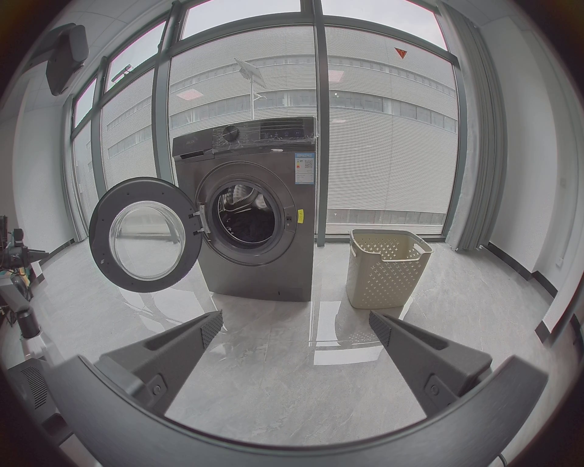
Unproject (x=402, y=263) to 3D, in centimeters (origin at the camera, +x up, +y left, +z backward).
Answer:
(-12.9, -46.4, -58.2)

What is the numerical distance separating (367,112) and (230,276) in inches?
58.04

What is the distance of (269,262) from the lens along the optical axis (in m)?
0.695

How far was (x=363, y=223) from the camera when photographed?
4.540ft

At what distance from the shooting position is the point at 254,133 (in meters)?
0.476

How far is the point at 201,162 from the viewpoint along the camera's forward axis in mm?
533

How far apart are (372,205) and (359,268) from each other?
2.842ft

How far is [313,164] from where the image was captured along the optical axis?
0.512 m

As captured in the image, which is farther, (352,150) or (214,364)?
(352,150)

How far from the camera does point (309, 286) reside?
0.733 metres

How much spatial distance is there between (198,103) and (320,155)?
1.189 m

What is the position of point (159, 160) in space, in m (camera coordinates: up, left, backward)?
(0.662, 1.219, -1.093)

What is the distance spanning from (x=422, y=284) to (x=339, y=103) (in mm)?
1402

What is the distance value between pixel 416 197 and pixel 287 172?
1.374 meters

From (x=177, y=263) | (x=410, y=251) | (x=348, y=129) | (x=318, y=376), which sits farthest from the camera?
(x=348, y=129)

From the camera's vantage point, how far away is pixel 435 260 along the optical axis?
41.33 inches

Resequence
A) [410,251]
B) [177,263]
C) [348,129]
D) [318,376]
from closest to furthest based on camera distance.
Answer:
[318,376] < [177,263] < [410,251] < [348,129]

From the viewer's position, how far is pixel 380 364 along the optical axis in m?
0.454

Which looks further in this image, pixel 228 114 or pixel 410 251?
pixel 228 114

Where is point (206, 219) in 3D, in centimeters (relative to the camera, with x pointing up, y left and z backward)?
(6.0, 37.7, -64.0)

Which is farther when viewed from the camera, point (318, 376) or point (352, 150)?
point (352, 150)

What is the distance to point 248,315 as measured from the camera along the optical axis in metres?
0.715

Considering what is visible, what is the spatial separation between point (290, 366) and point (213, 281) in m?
0.574
